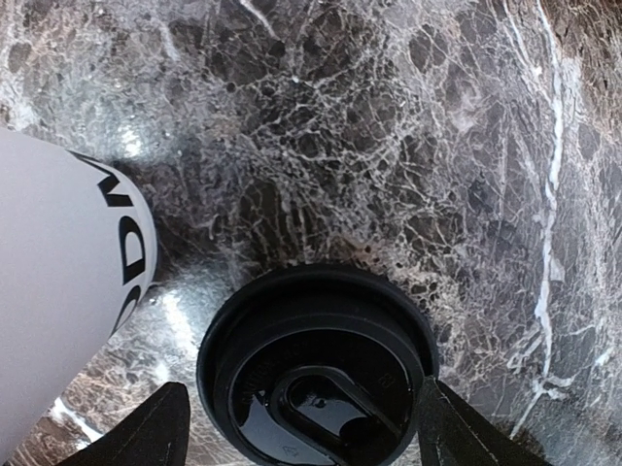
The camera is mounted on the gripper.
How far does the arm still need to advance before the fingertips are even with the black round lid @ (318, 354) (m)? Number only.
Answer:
0.011
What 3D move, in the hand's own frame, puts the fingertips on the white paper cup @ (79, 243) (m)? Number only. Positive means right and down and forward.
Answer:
[-0.049, -0.059, -0.007]
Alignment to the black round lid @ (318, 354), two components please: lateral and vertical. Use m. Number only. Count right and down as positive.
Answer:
[+0.005, -0.011]
